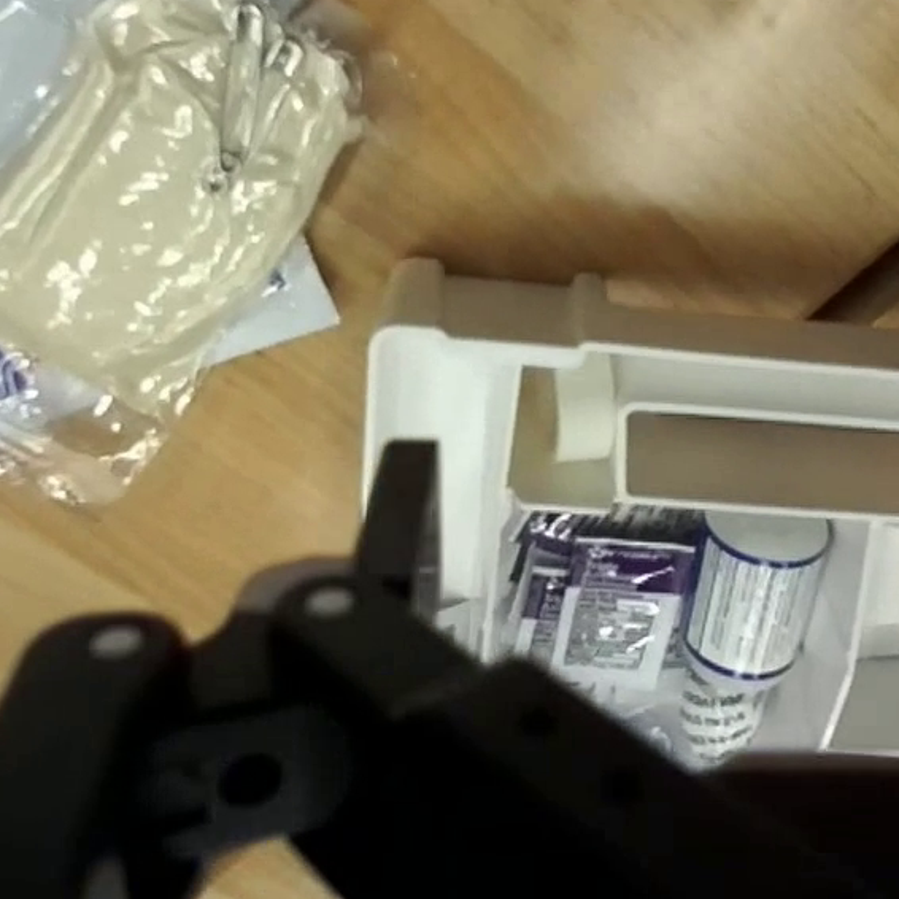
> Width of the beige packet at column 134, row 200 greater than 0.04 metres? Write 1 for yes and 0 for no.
1
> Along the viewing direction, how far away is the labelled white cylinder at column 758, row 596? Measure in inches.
It's about 11.5 inches away.
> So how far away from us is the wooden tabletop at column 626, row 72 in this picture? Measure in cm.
The wooden tabletop at column 626, row 72 sits about 25.8 centimetres away.
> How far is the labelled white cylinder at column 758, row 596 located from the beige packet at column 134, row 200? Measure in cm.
Around 17.4 centimetres.
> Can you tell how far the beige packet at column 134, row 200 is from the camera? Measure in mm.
Estimated at 247 millimetres.
